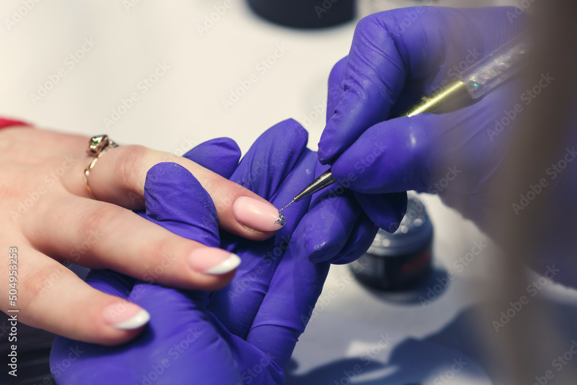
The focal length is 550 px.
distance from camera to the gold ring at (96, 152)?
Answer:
20.3 centimeters
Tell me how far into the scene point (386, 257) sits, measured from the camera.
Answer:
19.8 centimeters
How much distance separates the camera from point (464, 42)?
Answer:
17.2 centimeters
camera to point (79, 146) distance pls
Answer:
21.6 centimeters
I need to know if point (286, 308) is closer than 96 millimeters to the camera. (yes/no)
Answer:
no
